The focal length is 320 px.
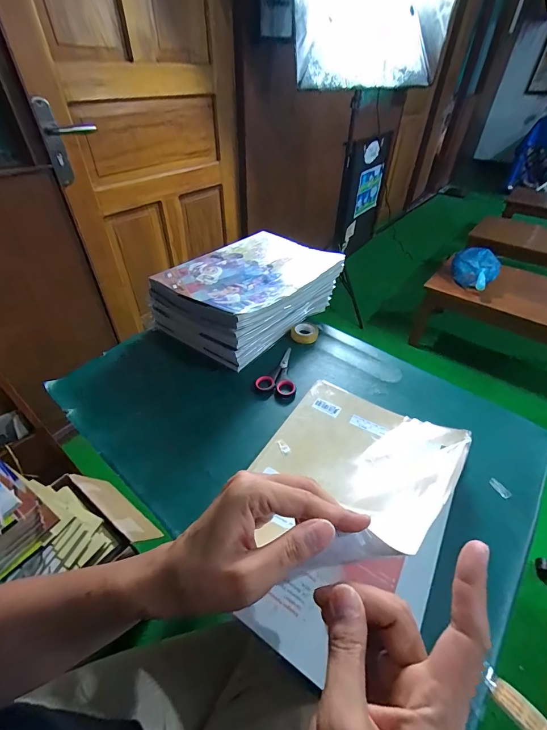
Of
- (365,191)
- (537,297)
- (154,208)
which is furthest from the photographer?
(365,191)

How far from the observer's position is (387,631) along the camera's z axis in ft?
0.584

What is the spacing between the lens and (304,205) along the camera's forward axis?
5.582 ft

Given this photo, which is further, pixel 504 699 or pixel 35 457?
pixel 35 457

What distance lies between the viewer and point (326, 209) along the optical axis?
67.95 inches

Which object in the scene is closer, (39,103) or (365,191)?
(39,103)

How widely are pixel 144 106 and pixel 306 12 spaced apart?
573mm

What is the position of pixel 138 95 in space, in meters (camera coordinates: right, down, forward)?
(-0.398, -0.795, 0.959)

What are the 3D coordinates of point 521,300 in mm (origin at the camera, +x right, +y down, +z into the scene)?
(1042, -270, 1363)

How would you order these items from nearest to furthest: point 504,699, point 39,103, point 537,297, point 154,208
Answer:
1. point 504,699
2. point 39,103
3. point 154,208
4. point 537,297

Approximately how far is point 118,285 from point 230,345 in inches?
47.65

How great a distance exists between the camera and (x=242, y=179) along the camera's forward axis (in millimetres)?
1474

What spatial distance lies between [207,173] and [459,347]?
141.9 centimetres

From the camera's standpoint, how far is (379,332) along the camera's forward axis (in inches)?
71.62

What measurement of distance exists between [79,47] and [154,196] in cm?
40.6

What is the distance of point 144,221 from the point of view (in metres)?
1.216

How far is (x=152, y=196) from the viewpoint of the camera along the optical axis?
116.7cm

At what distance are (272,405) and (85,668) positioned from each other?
1.293 feet

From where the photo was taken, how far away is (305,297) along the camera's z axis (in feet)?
1.880

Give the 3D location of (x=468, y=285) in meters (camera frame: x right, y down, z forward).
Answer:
(0.838, -0.340, 1.396)

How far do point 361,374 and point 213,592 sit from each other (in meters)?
0.390

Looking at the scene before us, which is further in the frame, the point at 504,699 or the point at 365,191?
the point at 365,191

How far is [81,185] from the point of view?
97.9cm
